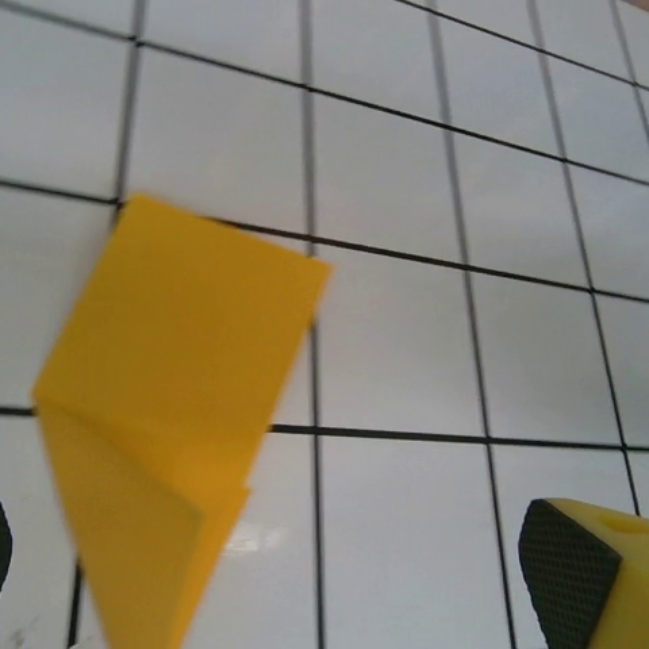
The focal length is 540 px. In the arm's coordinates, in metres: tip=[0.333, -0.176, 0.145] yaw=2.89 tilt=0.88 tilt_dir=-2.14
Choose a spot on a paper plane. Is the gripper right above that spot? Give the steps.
Paper plane: at (172, 407)
Where the gripper would land: (158, 524)
Offset right in the picture ≈ 0.005 m
Offset up in the picture ≈ 0.044 m
Picture right, in the arm's axes = (cos(yaw), sin(yaw)) = (cos(2.89), sin(2.89)) = (-0.969, 0.249)
Picture up, in the arm's axes = (-sin(yaw), cos(yaw)) = (-0.249, -0.969)
Move = offset right · picture right + offset up · picture up = 0.005 · (-0.969, 0.249) + 0.044 · (-0.249, -0.969) = (-0.016, -0.041) m
Goal = tip + move = (0.333, -0.176) + (-0.016, -0.041) = (0.317, -0.217) m
Length of the move = √((-0.016)² + (-0.041)²) = 0.044 m
Lined up (within 0.02 m)? 0.044 ≥ 0.02, so no
